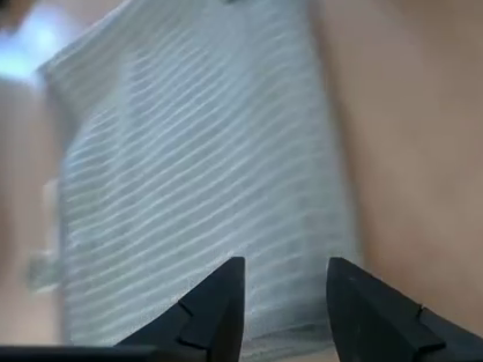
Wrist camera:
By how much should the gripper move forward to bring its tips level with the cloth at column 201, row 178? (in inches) That'd be 2.7in.
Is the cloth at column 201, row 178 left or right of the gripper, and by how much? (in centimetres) 3.5cm left, approximately.
